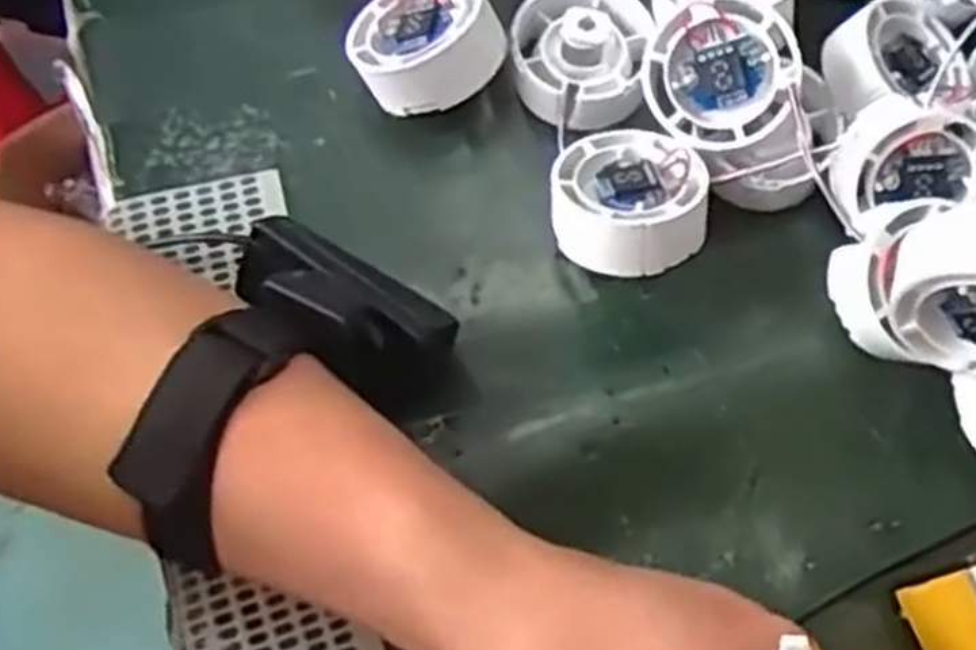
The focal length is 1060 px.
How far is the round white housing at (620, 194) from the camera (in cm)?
37.0
